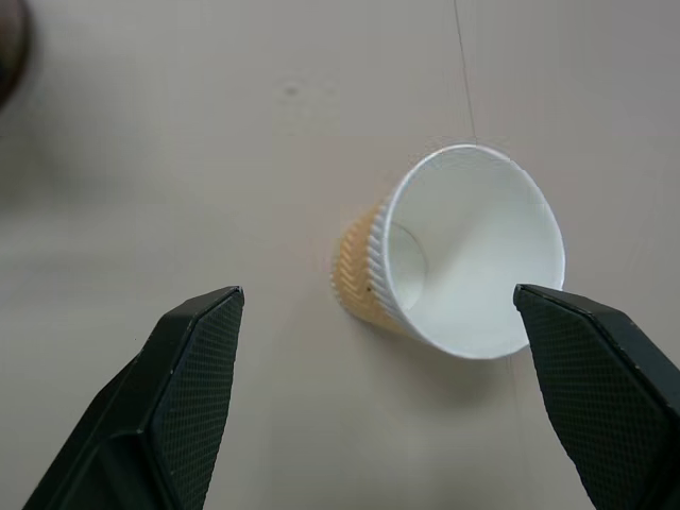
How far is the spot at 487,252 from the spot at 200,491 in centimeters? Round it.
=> 16
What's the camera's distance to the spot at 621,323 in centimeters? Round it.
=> 7
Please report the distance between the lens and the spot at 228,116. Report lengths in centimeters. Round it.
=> 21
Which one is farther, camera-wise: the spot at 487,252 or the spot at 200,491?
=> spot at 487,252
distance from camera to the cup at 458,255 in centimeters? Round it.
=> 21
